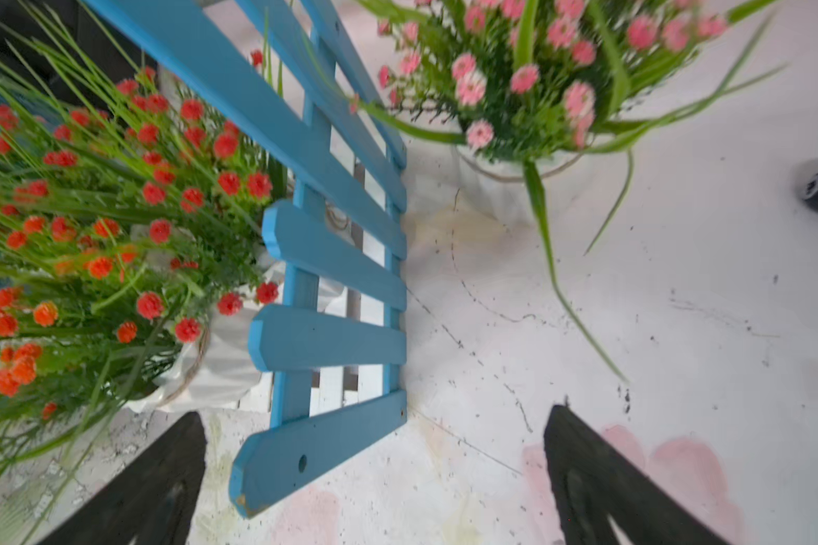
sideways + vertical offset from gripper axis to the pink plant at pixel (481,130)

Right by 4.5 cm; up by 5.7 cm

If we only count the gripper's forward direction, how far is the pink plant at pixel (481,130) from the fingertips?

Approximately 8.6 cm

